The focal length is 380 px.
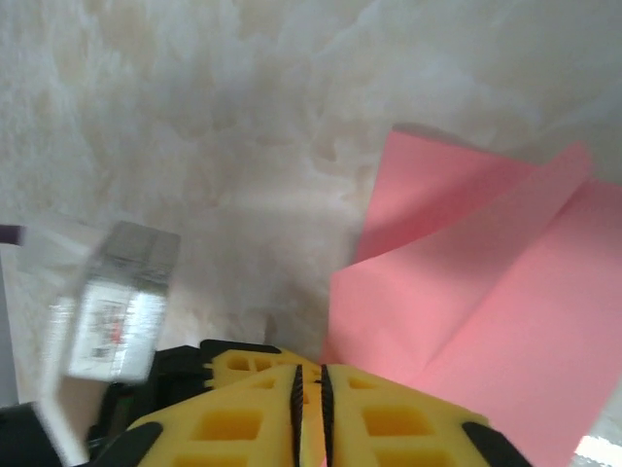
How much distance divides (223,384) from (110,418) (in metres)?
0.04

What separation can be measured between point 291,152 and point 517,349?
0.13 meters

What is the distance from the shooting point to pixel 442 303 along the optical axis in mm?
147

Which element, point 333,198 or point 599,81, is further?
point 333,198

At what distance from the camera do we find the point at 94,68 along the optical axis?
0.30 metres

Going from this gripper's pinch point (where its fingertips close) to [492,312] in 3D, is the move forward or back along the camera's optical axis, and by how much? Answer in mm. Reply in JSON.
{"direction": "forward", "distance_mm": 44}

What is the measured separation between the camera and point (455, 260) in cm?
14.3

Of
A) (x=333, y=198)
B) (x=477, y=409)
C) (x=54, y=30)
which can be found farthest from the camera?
(x=54, y=30)

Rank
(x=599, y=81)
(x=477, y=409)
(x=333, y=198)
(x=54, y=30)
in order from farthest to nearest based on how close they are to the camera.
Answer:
(x=54, y=30) → (x=333, y=198) → (x=477, y=409) → (x=599, y=81)

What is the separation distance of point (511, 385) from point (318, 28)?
0.16 metres

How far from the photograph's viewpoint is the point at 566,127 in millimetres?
117

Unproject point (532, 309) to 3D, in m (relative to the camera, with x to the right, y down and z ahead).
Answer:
(0.075, 0.025, 0.129)

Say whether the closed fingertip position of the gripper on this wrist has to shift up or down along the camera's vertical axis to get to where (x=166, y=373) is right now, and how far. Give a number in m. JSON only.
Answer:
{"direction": "down", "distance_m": 0.020}

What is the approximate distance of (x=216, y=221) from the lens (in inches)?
8.95

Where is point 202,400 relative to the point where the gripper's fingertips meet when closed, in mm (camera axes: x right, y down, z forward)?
(-21, -5, -22)

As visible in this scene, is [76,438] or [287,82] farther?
[287,82]

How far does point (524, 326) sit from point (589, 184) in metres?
0.05

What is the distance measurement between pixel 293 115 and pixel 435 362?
0.13 meters

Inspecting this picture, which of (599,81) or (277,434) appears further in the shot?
(599,81)

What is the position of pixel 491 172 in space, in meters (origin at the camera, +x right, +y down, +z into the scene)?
(0.062, -0.022, 0.132)

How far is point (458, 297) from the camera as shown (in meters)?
0.14

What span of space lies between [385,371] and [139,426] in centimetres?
12.4

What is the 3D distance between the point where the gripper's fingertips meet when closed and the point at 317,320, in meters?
0.10

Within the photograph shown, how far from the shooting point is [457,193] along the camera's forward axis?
140mm

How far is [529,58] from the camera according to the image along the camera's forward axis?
0.12 metres

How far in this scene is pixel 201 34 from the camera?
0.705 feet

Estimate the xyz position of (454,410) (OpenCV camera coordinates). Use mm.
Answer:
(25, 31, 67)
